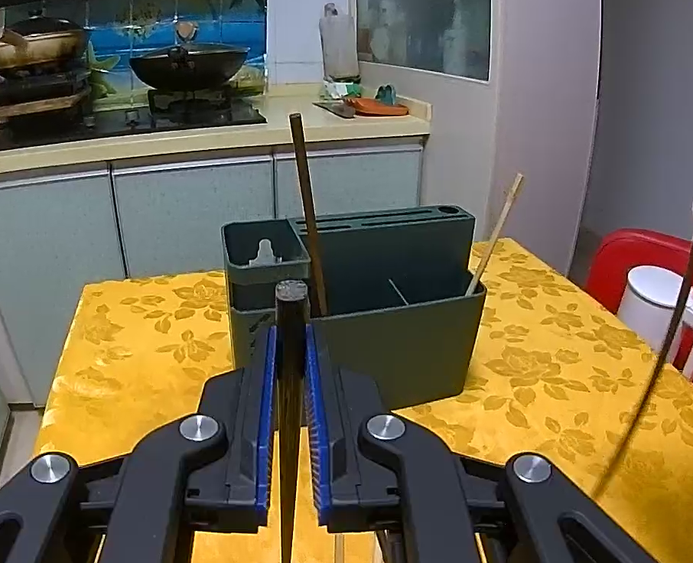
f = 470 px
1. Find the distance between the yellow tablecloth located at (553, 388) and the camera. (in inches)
Close to 17.5 in.
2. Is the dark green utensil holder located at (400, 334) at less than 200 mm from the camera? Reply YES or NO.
NO
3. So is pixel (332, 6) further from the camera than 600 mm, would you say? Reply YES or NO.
YES
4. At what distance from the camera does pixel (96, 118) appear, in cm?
106.7 cm from the camera.
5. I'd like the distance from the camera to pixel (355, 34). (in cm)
Its depth is about 145.2 cm.
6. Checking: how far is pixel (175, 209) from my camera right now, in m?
0.999 m.
